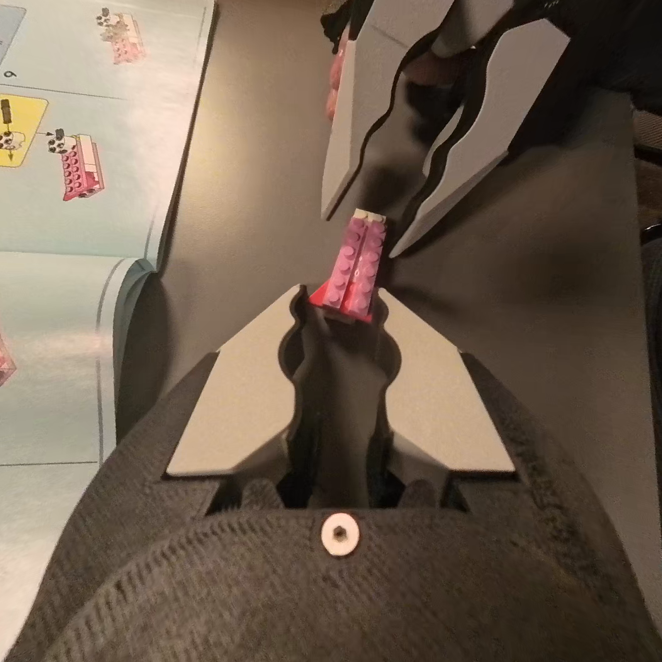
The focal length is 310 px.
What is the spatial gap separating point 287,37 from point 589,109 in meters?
0.213

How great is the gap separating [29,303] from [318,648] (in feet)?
0.467

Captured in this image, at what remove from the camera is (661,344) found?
0.652ft

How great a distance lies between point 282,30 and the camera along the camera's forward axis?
0.201 m

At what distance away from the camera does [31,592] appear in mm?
117

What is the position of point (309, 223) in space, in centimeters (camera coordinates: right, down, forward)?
(-1.1, -5.7, 16.5)

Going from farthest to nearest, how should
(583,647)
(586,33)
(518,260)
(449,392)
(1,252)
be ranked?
(518,260)
(1,252)
(586,33)
(449,392)
(583,647)

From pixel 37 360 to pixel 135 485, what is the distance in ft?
0.294

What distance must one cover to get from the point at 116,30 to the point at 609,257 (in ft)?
1.059

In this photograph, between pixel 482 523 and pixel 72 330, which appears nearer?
pixel 482 523

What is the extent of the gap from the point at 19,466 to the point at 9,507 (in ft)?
0.048

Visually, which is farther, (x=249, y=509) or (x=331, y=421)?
(x=331, y=421)

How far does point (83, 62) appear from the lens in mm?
180

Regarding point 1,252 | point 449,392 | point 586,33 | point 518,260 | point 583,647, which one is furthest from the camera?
point 518,260

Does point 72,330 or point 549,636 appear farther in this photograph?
point 72,330

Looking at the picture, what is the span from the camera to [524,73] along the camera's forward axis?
11.4cm

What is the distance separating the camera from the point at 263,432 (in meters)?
0.072

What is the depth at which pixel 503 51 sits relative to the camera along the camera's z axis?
111mm

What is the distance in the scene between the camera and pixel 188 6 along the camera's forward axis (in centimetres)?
19.7

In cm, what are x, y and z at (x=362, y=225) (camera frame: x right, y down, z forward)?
(1.6, -5.1, 14.8)

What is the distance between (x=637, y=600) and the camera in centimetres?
4.6

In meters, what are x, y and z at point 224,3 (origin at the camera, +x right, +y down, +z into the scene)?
(-0.070, -0.217, 0.203)

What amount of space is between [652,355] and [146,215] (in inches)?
12.64
